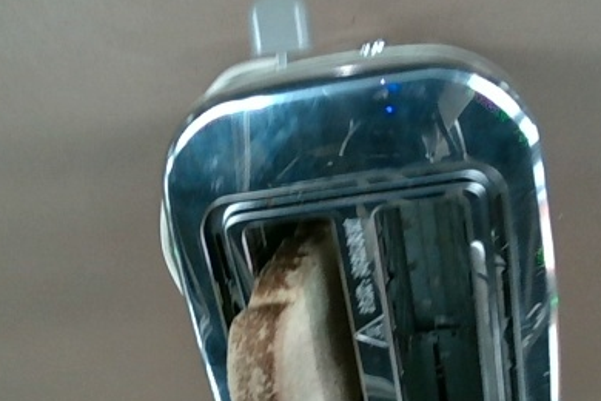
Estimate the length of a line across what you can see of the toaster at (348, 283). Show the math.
True size ≈ 15.0 cm
Edge pixels: (186, 299), (553, 263)
Apparent size = √((553 − 186)² + (299 − 263)²) = 369 px
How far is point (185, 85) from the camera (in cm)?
40.0
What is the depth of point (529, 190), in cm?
22.2
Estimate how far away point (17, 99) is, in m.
0.414
